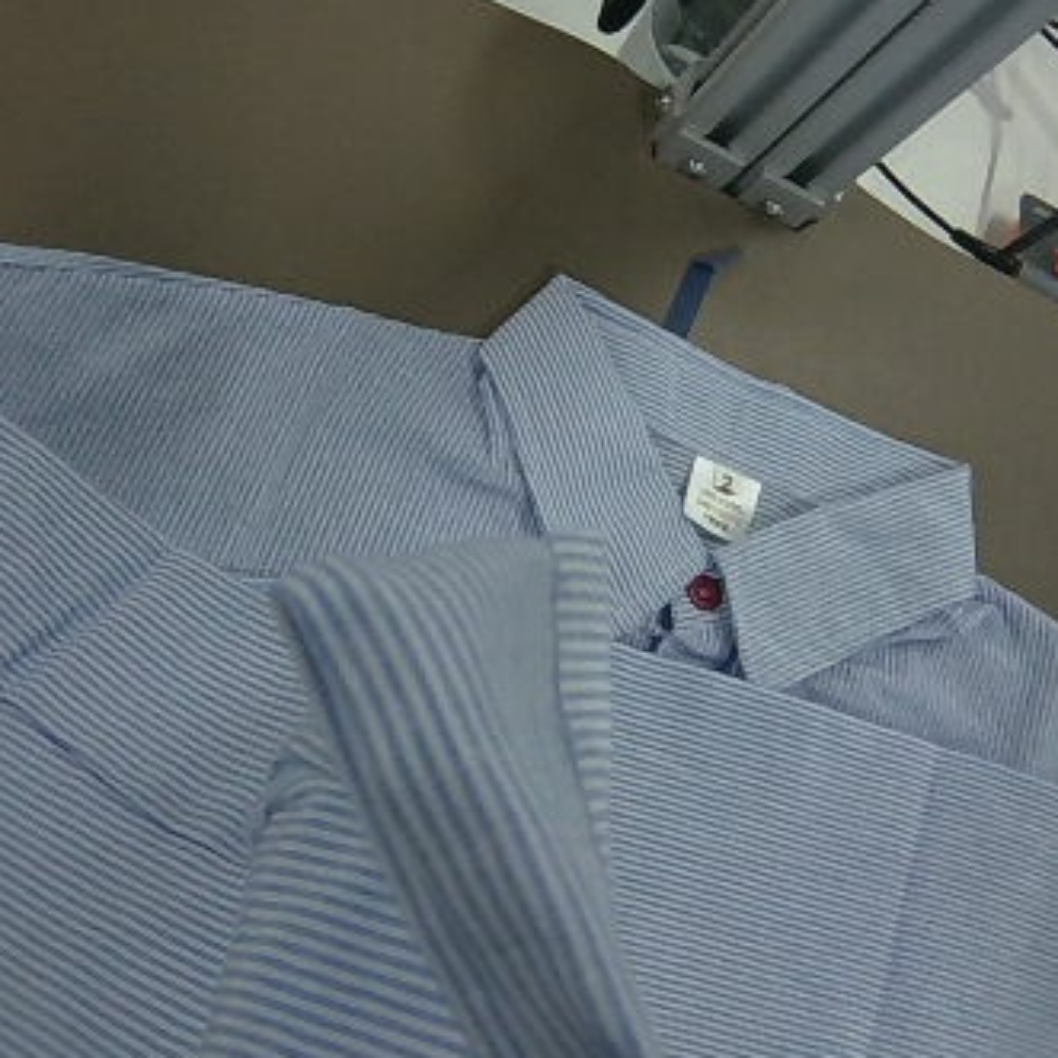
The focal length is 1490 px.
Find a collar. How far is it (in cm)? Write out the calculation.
Location: (858, 548)
Endpoints: (505, 415), (926, 615)
Apparent size = √((926 - 505)² + (615 - 415)²) = 466 px
Actual size ≈ 16.4 cm
Depth = focal length · actual size / apparent size = 1490 · 16.4 / 466 = 52.4 cm
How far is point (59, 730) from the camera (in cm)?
41.6
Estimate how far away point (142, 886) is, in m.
0.411
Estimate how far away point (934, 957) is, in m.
0.481
